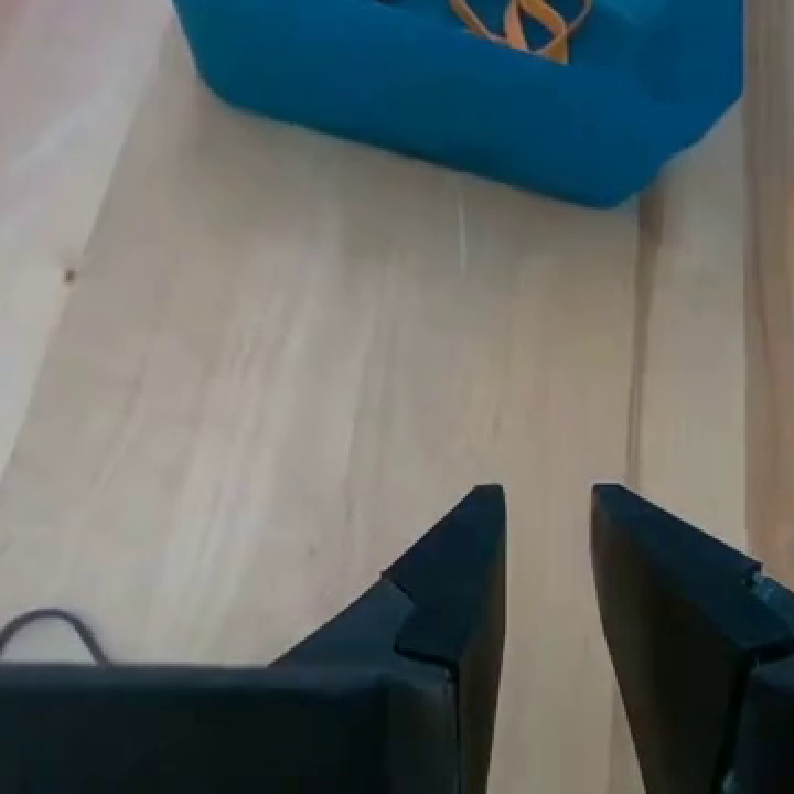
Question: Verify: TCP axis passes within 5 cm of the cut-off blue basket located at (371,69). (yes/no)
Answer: no

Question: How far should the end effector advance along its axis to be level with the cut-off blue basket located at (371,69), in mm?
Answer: 149 mm

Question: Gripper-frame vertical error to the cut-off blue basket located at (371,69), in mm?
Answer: up by 78 mm

